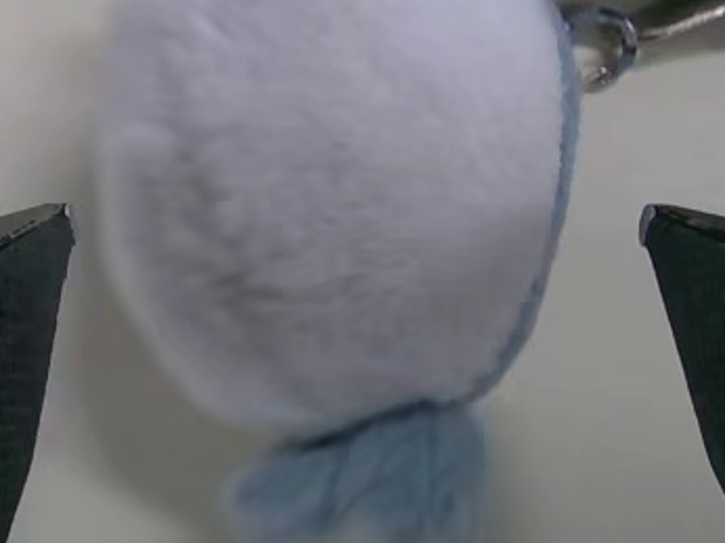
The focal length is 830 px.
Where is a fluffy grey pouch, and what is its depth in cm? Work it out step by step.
Pixel: (327, 145)
Opposite edges: (94, 168), (556, 249)
Apparent size = √((556 − 94)² + (249 − 168)²) = 469 px
True size ≈ 5.8 cm
Depth = focal length × true size / apparent size = 830 × 5.8 / 469 = 10.3 cm
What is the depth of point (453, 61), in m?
0.097
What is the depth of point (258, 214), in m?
0.095
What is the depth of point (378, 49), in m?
0.097
